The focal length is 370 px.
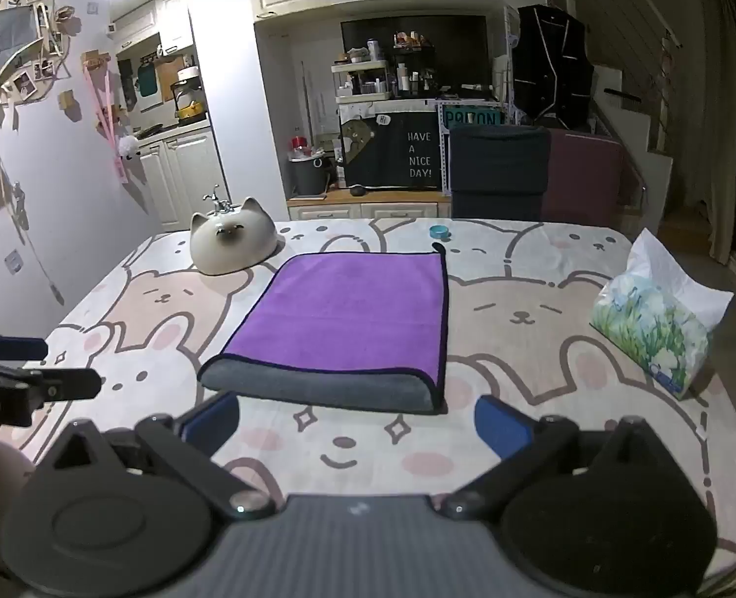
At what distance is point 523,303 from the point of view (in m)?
0.505

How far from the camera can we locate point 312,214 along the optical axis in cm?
240.9

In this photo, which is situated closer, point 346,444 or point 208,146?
point 346,444

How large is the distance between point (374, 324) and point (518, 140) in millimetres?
1029

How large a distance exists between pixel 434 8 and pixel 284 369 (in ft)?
7.850

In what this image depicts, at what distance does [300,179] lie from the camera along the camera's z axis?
2.342 m

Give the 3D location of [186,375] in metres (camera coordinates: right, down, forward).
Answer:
(-0.248, 0.103, 0.450)

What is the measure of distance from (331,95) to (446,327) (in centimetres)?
240.5

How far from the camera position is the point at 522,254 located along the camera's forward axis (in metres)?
0.617

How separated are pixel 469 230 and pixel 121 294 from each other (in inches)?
29.11

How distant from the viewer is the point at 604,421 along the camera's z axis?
1.074 ft

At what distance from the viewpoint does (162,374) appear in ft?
1.492

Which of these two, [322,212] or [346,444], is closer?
[346,444]

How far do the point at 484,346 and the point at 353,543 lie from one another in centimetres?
43.0

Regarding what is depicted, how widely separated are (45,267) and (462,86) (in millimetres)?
2397

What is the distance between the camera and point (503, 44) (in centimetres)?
162.9

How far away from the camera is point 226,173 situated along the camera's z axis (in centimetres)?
230.8

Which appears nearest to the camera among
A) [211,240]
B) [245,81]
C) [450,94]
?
[211,240]

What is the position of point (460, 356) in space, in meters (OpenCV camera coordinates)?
(0.114, 0.070, 0.438)

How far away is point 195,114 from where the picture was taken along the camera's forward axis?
2.109 meters

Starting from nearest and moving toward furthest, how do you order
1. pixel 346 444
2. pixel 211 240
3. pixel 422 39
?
pixel 346 444
pixel 211 240
pixel 422 39

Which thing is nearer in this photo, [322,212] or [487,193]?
[487,193]

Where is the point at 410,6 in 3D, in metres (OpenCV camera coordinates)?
(0.268, -1.784, 1.681)
